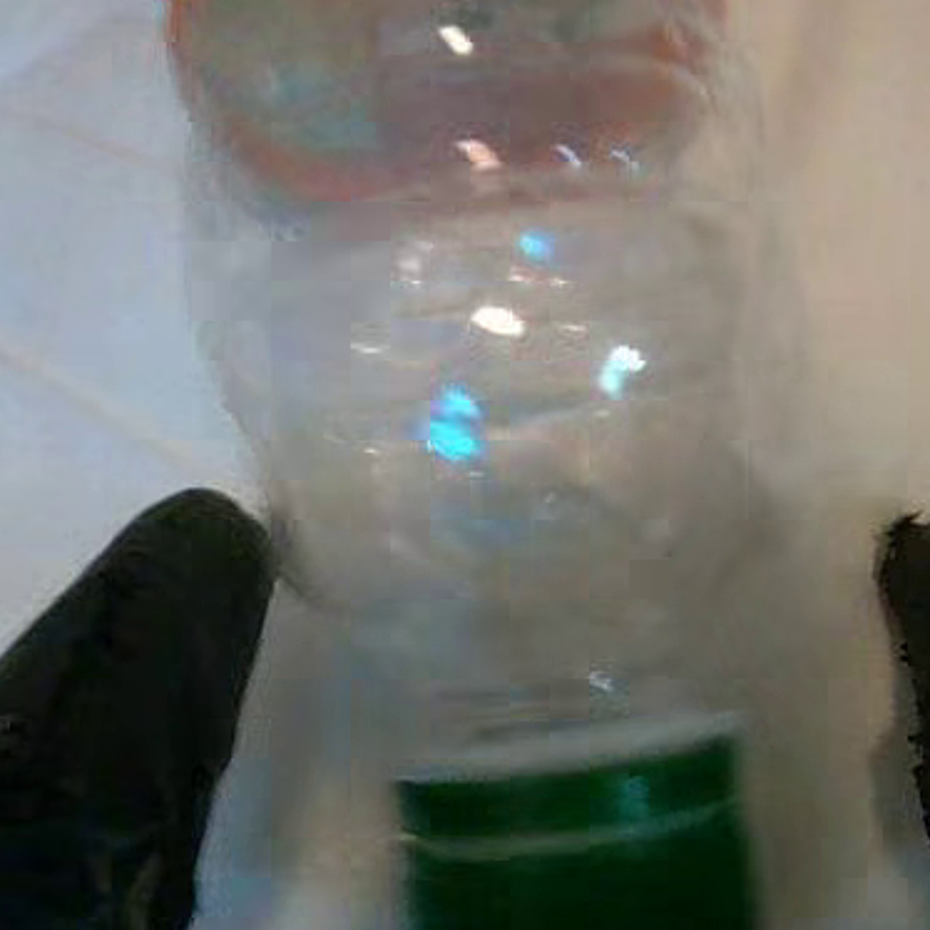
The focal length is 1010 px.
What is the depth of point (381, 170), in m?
0.09
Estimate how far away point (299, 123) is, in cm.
9.2
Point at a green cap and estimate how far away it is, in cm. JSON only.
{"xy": [575, 906], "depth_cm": 8.0}
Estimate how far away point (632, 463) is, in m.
0.09
